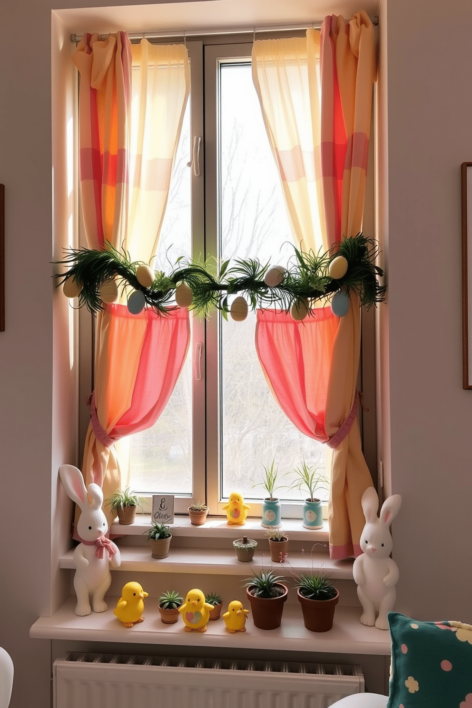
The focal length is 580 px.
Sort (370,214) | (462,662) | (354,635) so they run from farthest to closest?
(370,214) → (354,635) → (462,662)

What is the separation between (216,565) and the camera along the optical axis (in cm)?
201

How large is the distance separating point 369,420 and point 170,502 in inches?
31.4

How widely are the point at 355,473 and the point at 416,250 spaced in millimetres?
778

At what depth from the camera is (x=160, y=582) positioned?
6.96 ft

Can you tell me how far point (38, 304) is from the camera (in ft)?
6.63

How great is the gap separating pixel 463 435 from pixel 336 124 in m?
1.17

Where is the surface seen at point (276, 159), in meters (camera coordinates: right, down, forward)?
(0.15, -0.72, 2.13)

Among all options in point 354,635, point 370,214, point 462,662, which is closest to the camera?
point 462,662

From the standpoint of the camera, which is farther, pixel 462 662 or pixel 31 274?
pixel 31 274

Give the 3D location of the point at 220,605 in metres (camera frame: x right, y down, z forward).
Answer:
(-0.05, 0.85, 1.95)

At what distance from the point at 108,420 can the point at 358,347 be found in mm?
958

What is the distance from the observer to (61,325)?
6.86ft

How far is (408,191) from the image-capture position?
1874 millimetres

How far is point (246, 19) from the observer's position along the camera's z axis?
2.12 metres

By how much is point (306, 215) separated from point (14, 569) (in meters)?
1.62

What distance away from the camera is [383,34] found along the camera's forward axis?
199 centimetres

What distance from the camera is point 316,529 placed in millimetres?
2094

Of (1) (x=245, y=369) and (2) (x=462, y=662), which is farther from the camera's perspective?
(1) (x=245, y=369)

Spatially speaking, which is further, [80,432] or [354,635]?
[80,432]

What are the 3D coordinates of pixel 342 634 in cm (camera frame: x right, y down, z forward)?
(34, 89, 183)

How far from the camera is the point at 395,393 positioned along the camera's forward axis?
1.87 meters

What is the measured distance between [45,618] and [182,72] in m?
2.03
